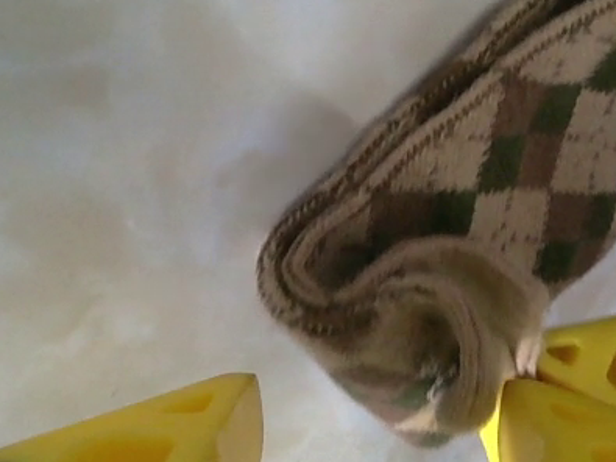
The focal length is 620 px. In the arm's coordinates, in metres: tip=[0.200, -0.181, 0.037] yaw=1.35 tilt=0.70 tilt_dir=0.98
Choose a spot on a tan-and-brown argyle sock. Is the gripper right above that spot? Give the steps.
Tan-and-brown argyle sock: at (412, 270)
Spot straight below the gripper: (369, 392)
Gap right in the image: about 0.012 m
Gap up in the image: about 0.017 m
Image right, in the arm's axes = (cos(yaw), sin(yaw)) = (cos(1.35), sin(1.35)) = (0.219, 0.976)
Image up, in the arm's axes = (-sin(yaw), cos(yaw)) = (-0.976, 0.219)
Move = gap right * image right + gap up * image up = 0.012 * (0.219, 0.976) + 0.017 * (-0.976, 0.219) = (-0.014, 0.015) m
Target = tip + move = (0.200, -0.181) + (-0.014, 0.015) = (0.186, -0.166) m
Length of the move = sqrt((-0.014)^2 + 0.015^2) = 0.021 m
Lined up (within 0.02 m)? 0.021 >= 0.02, so no
